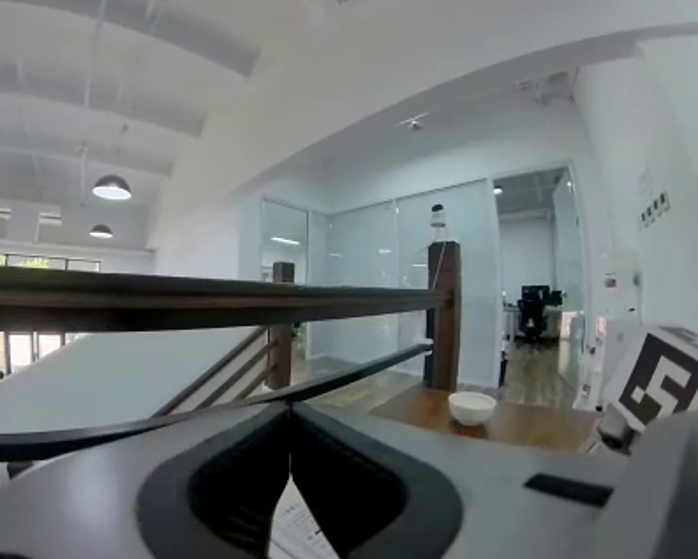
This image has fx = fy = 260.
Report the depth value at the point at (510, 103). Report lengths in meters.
About 2.706 m

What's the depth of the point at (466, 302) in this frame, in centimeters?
About 316.4 cm

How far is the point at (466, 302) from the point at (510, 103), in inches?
About 95.3 in

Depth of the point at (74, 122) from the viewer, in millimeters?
About 2156 mm

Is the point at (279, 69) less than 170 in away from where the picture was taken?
Yep

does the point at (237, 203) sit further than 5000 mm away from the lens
Nope

